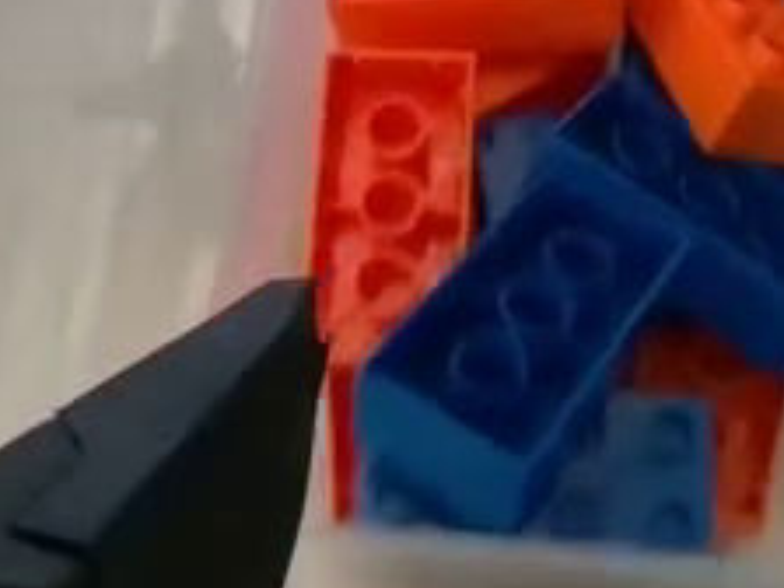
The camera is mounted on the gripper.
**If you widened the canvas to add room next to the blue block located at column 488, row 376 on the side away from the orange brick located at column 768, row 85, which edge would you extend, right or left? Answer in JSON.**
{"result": "left"}

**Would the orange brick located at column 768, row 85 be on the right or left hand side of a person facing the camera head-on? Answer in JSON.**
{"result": "left"}

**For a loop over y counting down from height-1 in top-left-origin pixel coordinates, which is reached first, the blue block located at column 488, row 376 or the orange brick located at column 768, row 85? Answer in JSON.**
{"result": "the blue block"}

